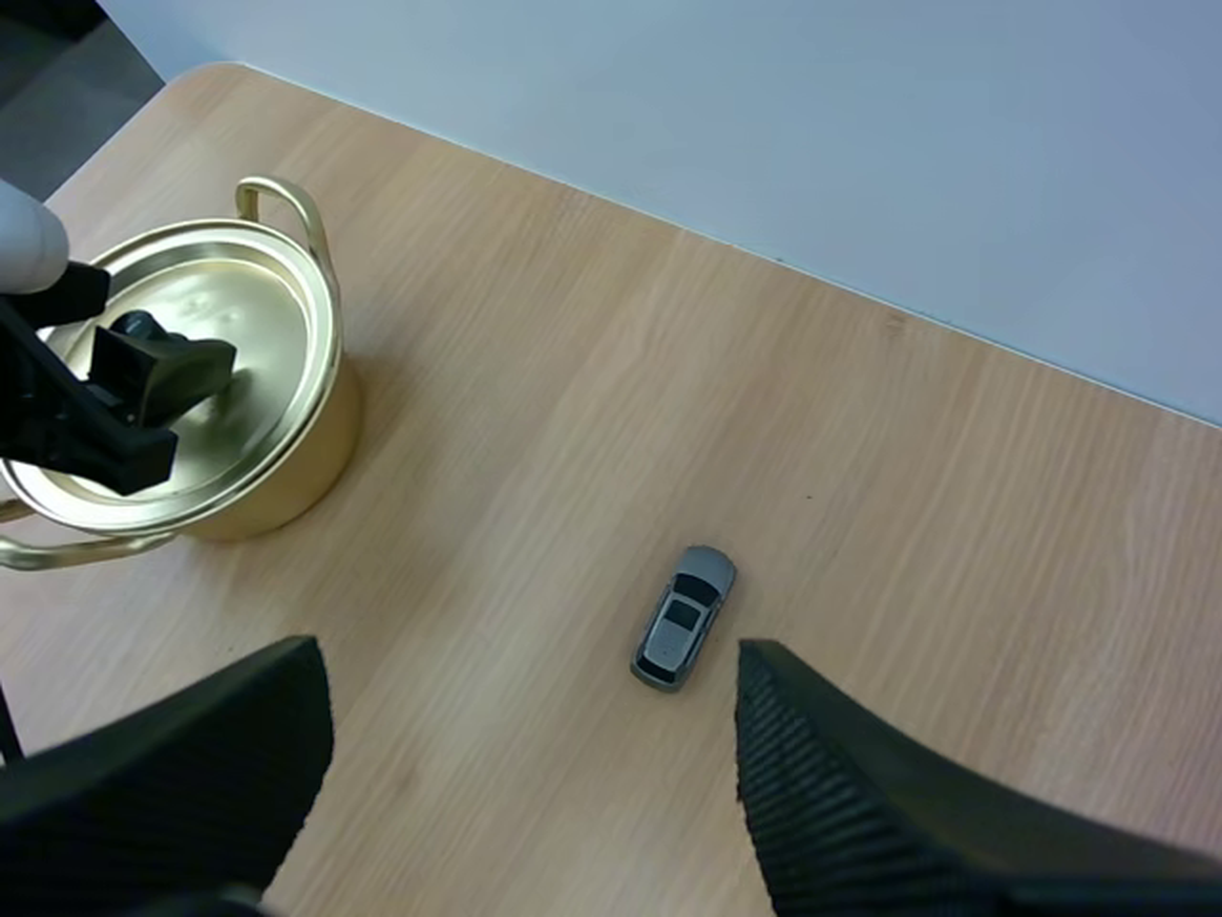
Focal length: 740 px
**Would someone who claims the pot @ <264, 447> lies right of the image centre be mistaken?**
yes

**If this photo were printed as a transparency, would the pot @ <264, 447> appear on the right or left when viewed face-down?**
right

